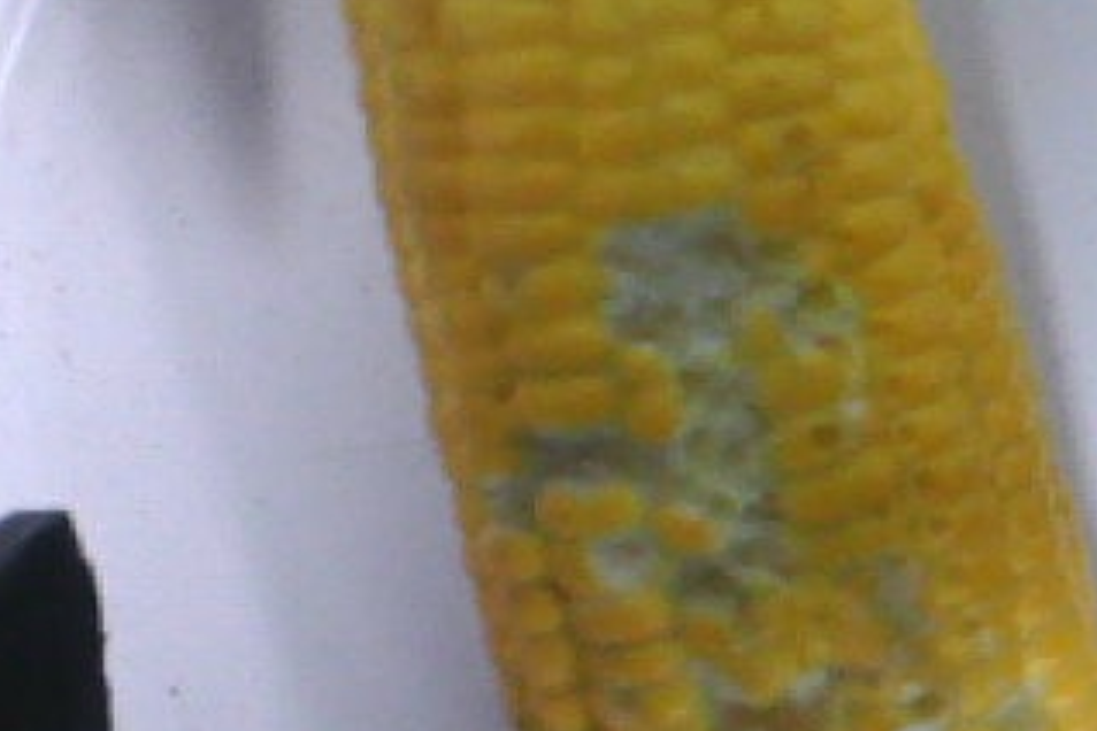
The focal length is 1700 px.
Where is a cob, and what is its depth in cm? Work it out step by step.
Position in the image: (777, 553)
Endpoints: (415, 336), (968, 190)
Size in the image = √((968 - 415)² + (336 - 190)²) = 572 px
Actual size ≈ 4.2 cm
Depth = focal length · actual size / size in the image = 1700 · 4.2 / 572 = 12.5 cm
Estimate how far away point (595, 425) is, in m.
0.116
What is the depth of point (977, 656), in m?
0.124
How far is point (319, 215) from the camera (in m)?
0.171
